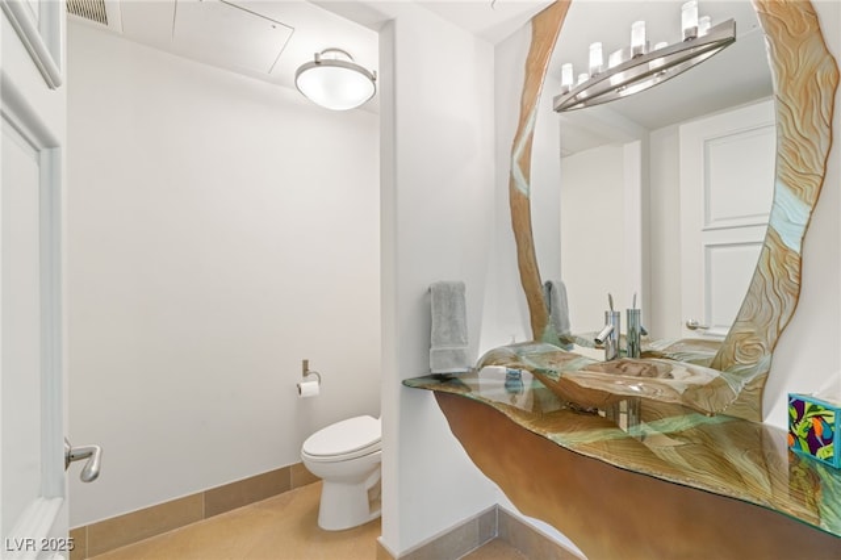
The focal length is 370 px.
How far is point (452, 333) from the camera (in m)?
1.529
